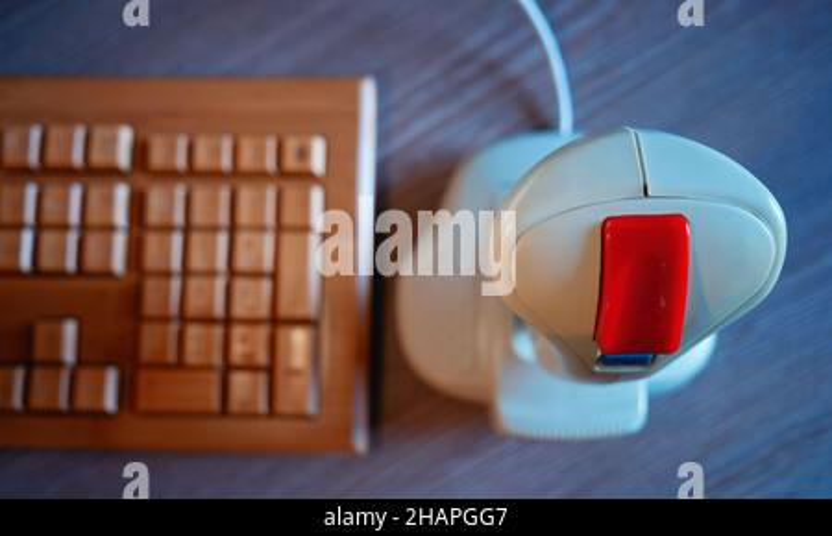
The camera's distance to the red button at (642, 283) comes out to 310 mm.
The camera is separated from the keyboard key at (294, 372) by 419 mm.
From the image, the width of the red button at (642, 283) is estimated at 27 mm.
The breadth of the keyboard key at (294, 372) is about 17 mm.
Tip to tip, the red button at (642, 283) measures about 42 mm.
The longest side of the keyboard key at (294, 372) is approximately 37 mm.
